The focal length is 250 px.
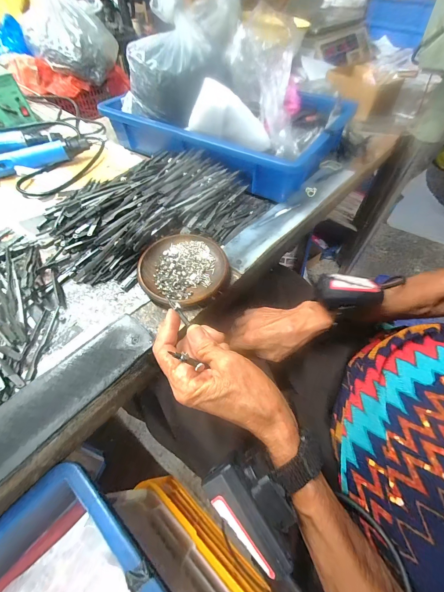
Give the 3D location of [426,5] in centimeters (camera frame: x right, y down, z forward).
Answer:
(71.2, -101.1, 87.2)

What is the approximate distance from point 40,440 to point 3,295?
0.19 meters

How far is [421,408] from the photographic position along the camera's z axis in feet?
0.68

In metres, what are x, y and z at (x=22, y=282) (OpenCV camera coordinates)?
(-0.242, -0.016, 0.313)

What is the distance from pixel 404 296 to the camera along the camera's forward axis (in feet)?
1.00

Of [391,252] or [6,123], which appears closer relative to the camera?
[6,123]

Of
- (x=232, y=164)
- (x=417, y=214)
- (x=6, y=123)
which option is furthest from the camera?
(x=417, y=214)

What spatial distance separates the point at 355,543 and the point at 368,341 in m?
0.23

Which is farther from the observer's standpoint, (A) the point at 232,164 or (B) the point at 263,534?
(A) the point at 232,164

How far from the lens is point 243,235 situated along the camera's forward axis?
1.241ft

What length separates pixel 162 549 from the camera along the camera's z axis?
0.36 meters

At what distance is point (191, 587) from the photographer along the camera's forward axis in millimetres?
347

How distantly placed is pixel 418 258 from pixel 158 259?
53.06 inches

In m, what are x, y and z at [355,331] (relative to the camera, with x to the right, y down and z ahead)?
(0.187, 0.050, 0.347)

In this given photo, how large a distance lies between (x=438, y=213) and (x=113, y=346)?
171.4 cm

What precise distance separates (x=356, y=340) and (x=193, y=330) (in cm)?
24.8

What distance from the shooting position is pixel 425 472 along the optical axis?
0.19m

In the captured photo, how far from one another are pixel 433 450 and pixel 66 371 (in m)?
0.33

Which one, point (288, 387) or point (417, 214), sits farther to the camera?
point (417, 214)

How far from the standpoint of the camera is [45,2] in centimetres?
66.7

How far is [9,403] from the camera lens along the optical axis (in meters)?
0.24

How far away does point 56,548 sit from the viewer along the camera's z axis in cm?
26.5

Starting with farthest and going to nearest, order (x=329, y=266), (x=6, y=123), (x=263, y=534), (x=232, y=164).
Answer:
(x=329, y=266), (x=6, y=123), (x=232, y=164), (x=263, y=534)
